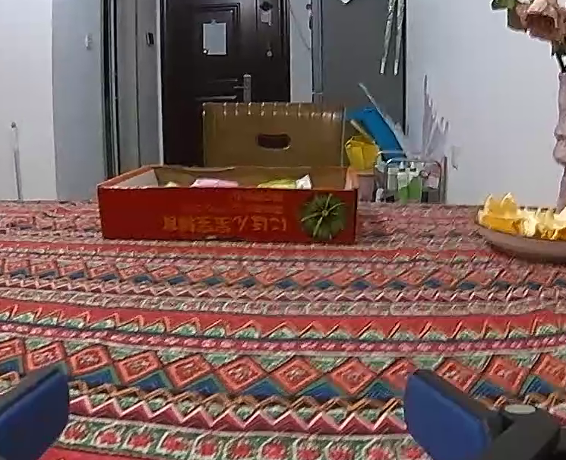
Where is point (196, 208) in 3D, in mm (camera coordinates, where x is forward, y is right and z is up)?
(682, -105, 26)

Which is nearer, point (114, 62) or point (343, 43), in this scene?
point (343, 43)

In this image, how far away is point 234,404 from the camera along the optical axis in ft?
1.035

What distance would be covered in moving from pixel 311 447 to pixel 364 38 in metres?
3.171

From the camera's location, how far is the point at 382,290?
51.4 centimetres

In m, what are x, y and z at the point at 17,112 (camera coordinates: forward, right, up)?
(2.868, -1.476, 0.665)

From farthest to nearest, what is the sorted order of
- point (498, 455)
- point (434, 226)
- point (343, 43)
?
1. point (343, 43)
2. point (434, 226)
3. point (498, 455)

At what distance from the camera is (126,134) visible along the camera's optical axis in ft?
14.003

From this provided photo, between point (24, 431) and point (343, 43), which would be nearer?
point (24, 431)

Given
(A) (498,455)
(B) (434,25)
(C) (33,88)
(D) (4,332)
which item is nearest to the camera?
(A) (498,455)

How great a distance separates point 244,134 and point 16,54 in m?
2.008

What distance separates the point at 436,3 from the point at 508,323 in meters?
2.201

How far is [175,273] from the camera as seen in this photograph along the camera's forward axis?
0.557 meters

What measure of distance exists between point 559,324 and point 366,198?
2.329 metres

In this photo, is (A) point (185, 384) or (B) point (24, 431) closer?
(B) point (24, 431)

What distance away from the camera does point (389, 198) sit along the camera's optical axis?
2.341 m

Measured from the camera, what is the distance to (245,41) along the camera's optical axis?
4813mm

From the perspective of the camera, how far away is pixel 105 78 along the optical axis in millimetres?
3823

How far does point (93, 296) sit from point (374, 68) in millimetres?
2977

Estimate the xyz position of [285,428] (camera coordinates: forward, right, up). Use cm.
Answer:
(29.1, 0.2, -10.6)

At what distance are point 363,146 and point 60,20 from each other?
1822 mm

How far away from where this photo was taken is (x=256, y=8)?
15.552 feet

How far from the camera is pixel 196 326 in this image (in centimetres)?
42.9
